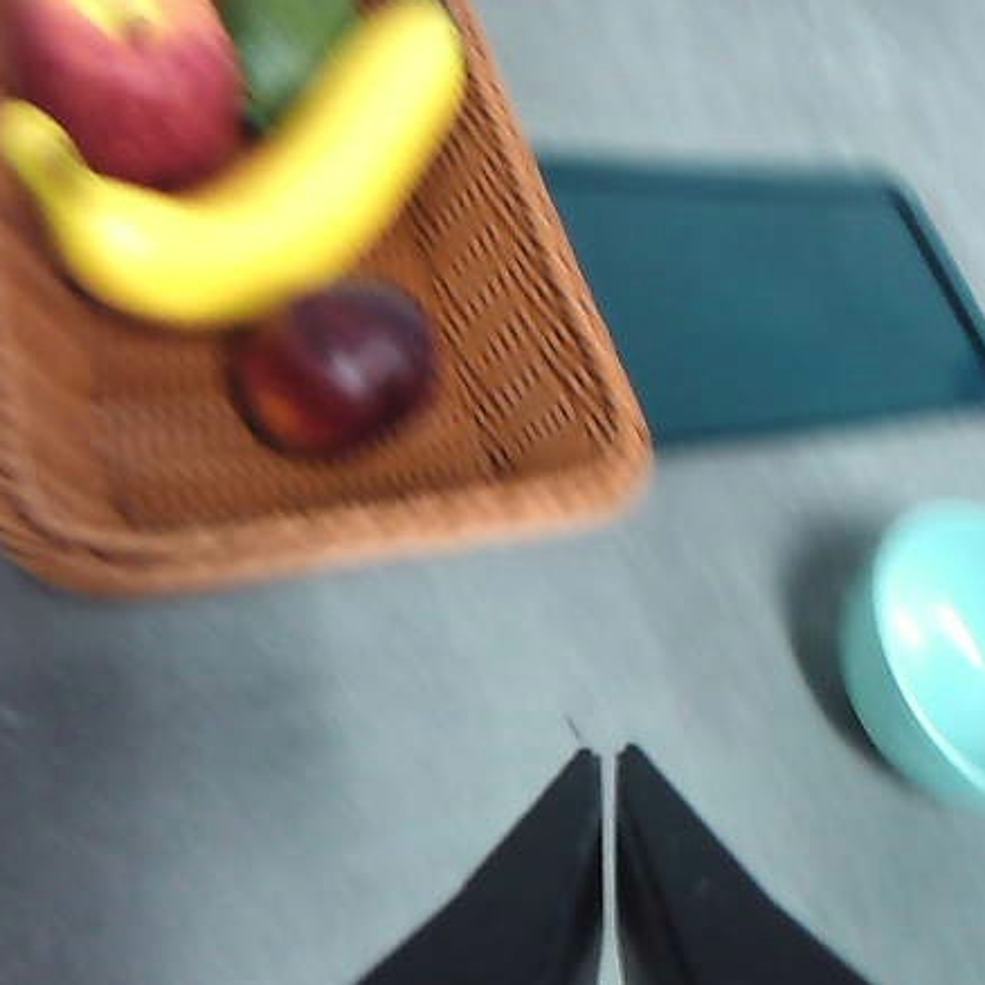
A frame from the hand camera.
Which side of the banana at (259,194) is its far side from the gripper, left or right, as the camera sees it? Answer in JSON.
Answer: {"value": "left"}
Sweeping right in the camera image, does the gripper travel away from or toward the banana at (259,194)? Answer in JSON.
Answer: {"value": "away from"}
